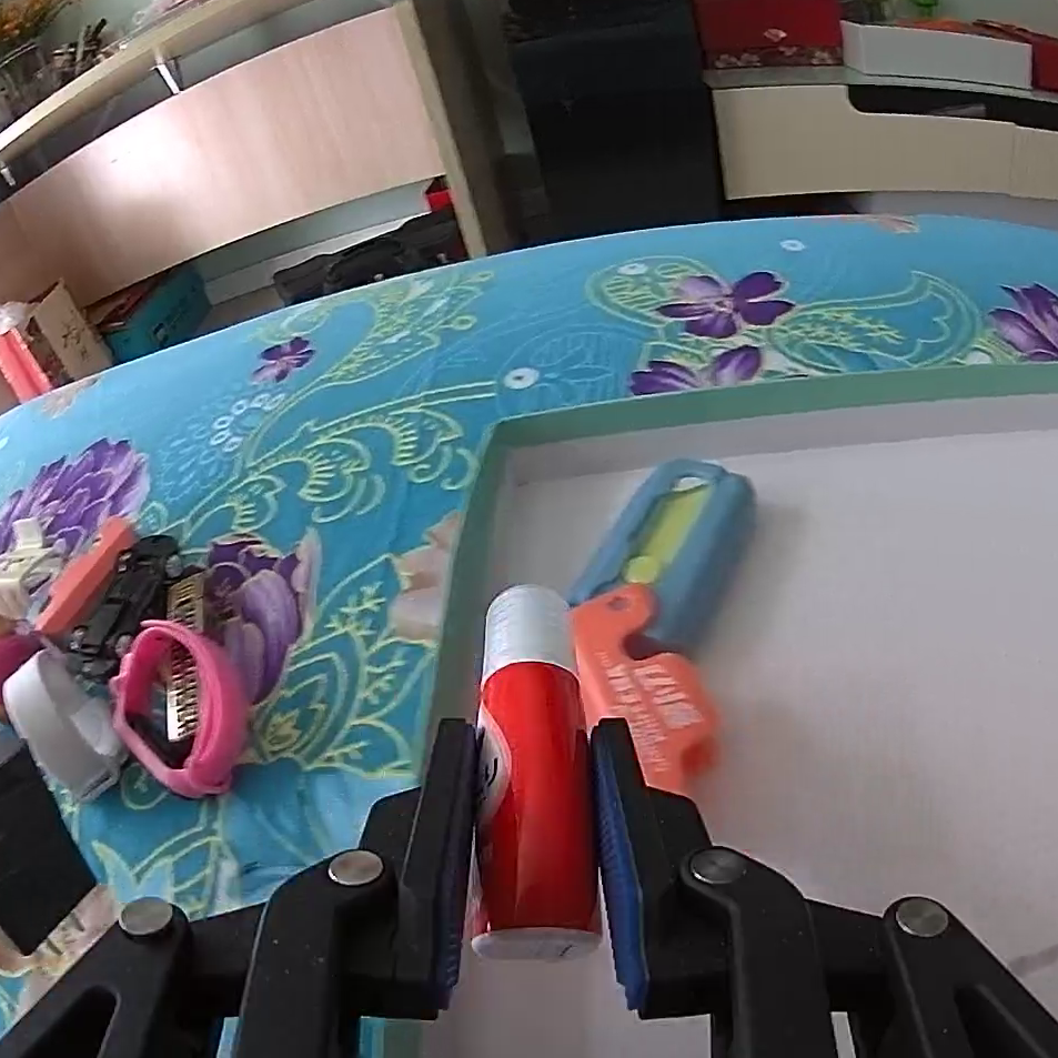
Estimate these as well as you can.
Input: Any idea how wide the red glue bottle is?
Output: 0.018 meters
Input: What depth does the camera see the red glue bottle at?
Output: 0.100 meters
